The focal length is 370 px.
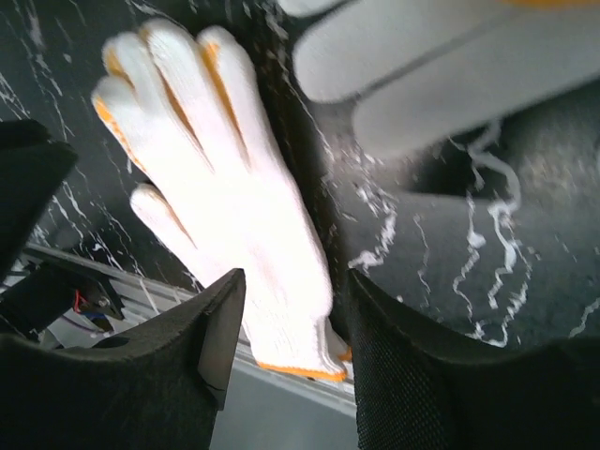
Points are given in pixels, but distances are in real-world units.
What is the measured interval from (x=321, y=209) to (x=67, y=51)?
184 mm

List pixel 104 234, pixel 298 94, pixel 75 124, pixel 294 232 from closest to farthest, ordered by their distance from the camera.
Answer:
pixel 298 94 → pixel 294 232 → pixel 75 124 → pixel 104 234

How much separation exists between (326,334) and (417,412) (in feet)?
0.584

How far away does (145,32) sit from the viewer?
0.168 metres

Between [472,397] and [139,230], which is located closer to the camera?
[472,397]

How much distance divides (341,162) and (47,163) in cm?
13.9

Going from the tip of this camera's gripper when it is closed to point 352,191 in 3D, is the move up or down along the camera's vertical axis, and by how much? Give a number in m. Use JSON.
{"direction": "up", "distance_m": 0.038}

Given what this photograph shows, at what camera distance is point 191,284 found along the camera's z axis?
31.8cm

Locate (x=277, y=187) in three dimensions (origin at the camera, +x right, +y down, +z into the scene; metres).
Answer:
(-0.011, -0.020, 0.181)

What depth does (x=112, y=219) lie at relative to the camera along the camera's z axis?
321mm

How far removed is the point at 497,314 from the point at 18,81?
35.2cm

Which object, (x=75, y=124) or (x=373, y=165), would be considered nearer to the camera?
(x=373, y=165)

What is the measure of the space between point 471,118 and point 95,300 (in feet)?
1.490

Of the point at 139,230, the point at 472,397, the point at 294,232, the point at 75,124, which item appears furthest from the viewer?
the point at 139,230

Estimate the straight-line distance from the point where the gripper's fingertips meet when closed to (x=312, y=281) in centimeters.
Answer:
5.5

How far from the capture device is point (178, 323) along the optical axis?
8.6 cm

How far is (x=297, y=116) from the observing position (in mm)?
171

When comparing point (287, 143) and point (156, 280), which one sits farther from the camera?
point (156, 280)

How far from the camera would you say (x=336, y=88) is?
14.4cm

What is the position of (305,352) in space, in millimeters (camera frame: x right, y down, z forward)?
(3, 82, 243)

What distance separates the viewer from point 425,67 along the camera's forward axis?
0.128 meters

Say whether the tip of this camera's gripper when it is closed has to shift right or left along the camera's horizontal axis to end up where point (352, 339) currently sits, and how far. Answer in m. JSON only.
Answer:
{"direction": "right", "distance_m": 0.020}

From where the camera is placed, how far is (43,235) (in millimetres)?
428

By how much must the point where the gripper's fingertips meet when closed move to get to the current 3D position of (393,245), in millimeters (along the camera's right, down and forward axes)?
(49, -11, 37)

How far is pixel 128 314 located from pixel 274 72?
366 mm

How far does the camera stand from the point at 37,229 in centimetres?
42.5

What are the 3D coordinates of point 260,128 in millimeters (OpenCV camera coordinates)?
(-18, -45, 166)
